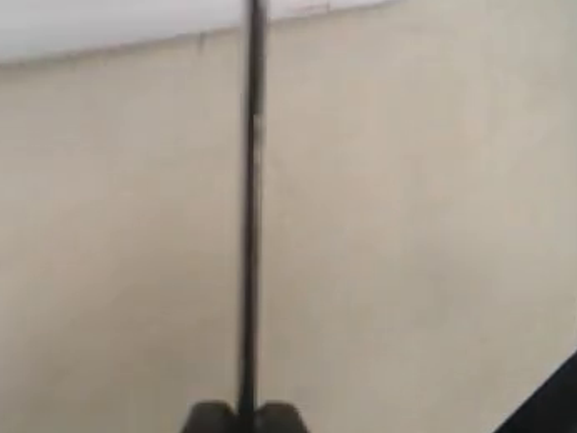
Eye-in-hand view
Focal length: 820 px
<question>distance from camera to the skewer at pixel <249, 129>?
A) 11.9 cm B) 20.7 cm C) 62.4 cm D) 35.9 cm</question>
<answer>B</answer>
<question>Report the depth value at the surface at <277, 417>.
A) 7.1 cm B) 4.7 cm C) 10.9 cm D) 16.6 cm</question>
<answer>C</answer>
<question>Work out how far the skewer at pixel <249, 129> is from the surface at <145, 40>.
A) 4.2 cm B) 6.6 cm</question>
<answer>A</answer>
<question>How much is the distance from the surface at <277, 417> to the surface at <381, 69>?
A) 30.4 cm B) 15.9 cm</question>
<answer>B</answer>
